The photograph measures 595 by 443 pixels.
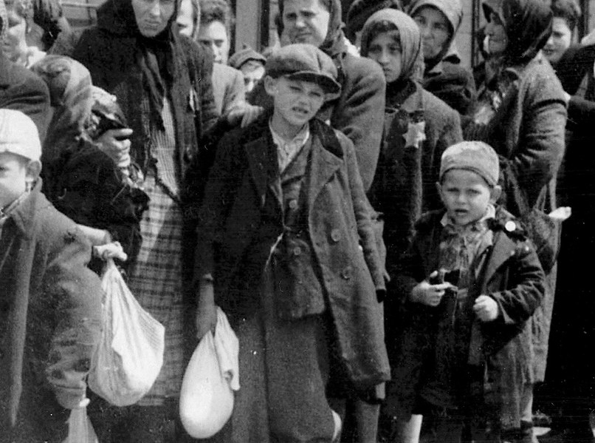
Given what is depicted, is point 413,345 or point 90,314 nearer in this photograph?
point 90,314

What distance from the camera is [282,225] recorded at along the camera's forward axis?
546 cm

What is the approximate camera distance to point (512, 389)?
5435mm

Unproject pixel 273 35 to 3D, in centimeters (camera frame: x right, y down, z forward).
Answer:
(-25, -191, 1521)

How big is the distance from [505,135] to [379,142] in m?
0.83

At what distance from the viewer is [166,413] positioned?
18.8ft

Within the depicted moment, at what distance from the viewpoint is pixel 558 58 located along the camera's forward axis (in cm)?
778

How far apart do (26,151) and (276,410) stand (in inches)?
63.1

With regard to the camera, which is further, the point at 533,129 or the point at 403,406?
the point at 533,129

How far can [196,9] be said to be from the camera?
7090mm

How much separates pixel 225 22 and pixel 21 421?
427cm

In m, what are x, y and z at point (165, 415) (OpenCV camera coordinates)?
(-0.52, 0.76, 5.71)

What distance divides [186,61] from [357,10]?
7.75 feet

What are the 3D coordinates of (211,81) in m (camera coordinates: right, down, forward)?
(-0.34, -0.55, 5.83)

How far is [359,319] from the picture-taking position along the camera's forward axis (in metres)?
5.49

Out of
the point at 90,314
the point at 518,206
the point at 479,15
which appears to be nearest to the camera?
the point at 90,314

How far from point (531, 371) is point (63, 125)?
229cm

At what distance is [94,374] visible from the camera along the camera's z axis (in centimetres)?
501

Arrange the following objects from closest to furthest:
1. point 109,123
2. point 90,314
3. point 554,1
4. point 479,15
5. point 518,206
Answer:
1. point 90,314
2. point 109,123
3. point 518,206
4. point 554,1
5. point 479,15

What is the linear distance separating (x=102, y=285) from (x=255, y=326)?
717mm

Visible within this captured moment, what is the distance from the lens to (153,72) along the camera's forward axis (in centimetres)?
554

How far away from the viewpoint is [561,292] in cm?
743

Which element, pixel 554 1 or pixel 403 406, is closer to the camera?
pixel 403 406
